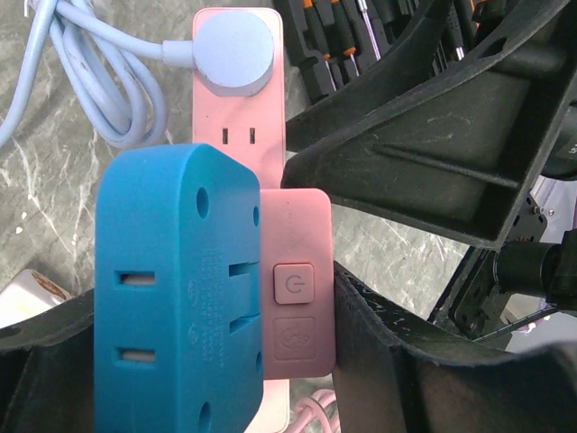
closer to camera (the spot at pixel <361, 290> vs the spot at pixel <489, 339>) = The spot at pixel <361, 290>.
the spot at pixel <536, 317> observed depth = 0.492 metres.
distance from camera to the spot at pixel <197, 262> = 0.072 metres.
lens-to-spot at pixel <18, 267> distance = 0.254 metres.
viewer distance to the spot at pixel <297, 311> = 0.118 metres.
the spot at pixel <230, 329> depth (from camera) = 0.089 metres.
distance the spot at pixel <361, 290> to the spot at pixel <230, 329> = 0.039 metres.
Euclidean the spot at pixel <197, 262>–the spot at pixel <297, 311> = 0.054 metres.
